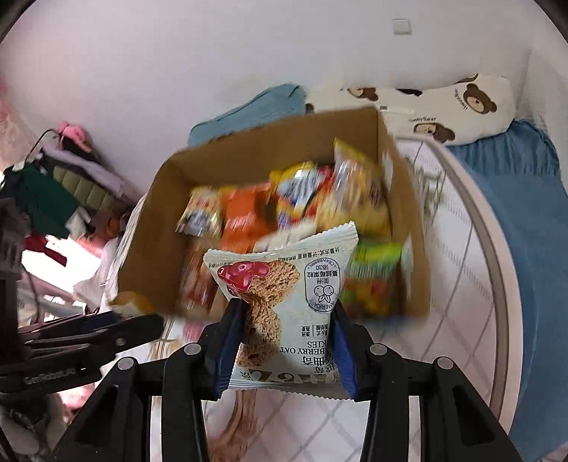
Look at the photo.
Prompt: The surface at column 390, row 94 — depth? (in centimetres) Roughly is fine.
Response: 81 centimetres.

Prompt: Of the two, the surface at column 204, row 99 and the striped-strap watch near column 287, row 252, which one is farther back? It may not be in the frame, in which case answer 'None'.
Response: None

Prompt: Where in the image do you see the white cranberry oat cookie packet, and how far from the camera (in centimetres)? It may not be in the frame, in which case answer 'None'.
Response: column 286, row 290, 10 centimetres

